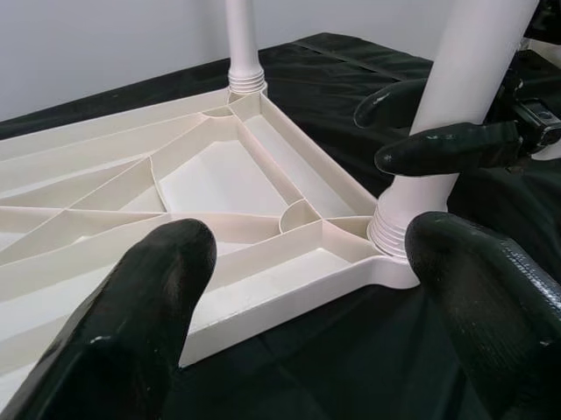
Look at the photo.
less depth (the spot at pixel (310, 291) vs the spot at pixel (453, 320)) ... the spot at pixel (453, 320)
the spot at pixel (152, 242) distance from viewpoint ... 80 mm
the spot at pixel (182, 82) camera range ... 514 mm
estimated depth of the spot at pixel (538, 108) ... 178 mm
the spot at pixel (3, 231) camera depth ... 274 mm
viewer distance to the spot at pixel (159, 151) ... 330 mm
